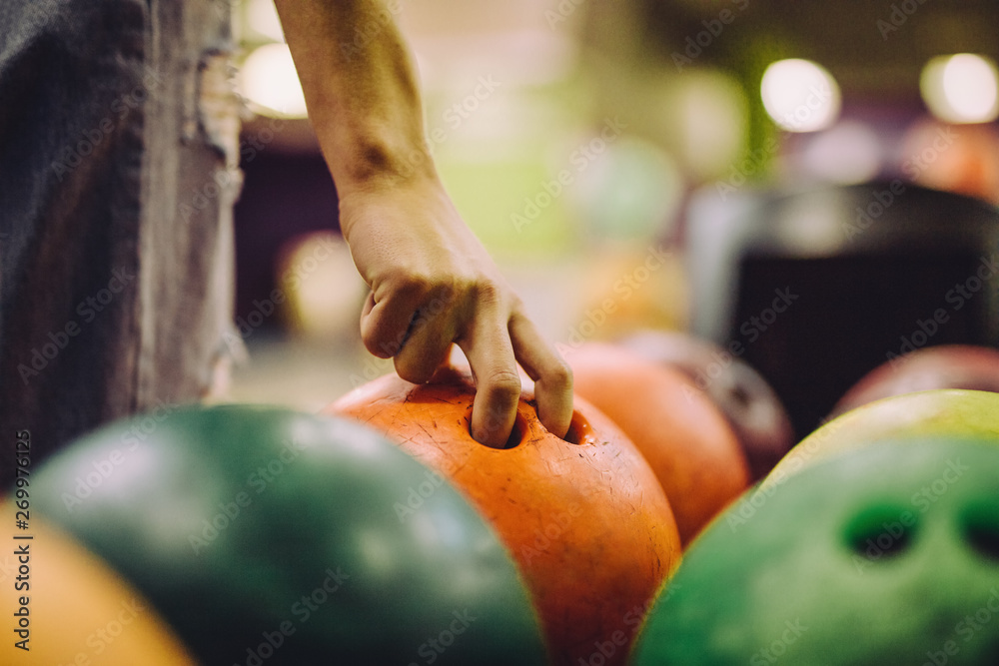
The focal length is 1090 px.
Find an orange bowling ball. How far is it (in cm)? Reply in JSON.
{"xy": [667, 430], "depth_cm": 84.2}
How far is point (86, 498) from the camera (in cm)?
51.9
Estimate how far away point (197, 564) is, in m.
0.493
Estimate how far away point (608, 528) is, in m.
0.640
